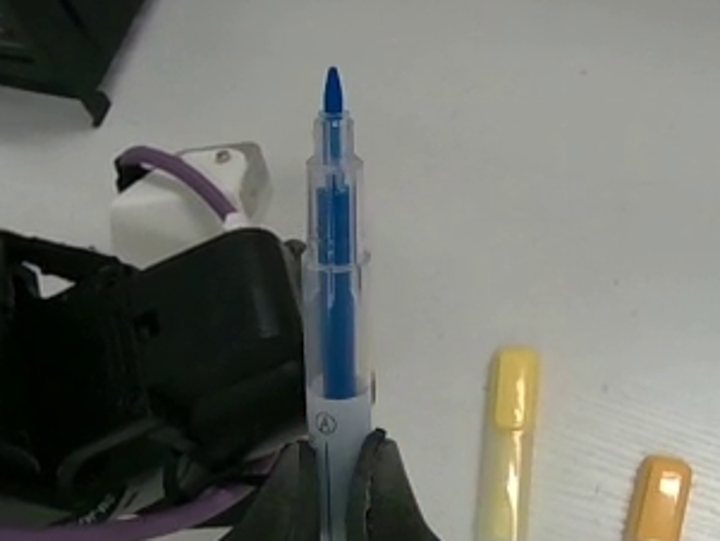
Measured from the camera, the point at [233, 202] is 37.6 centimeters away.
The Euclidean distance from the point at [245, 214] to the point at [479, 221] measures 18.1 centimeters.
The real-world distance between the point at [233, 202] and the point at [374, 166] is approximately 19.0 centimeters.
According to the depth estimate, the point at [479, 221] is 52.5 centimeters from the camera.
